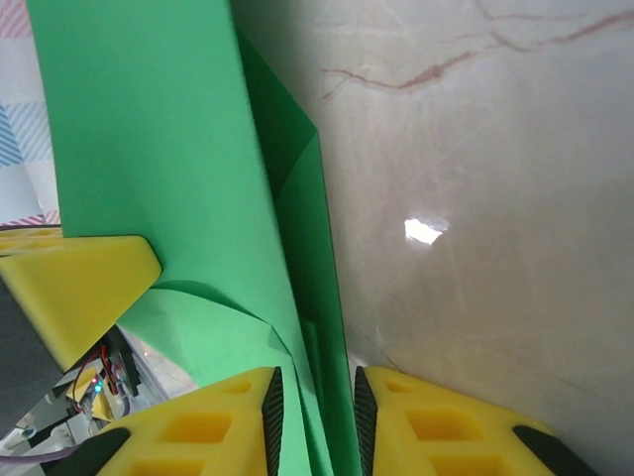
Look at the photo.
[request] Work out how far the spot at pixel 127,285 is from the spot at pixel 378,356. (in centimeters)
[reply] Approx. 8.0 cm.
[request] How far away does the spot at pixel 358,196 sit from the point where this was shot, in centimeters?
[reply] Approx. 7.9 cm.
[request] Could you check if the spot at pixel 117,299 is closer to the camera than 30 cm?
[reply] Yes.
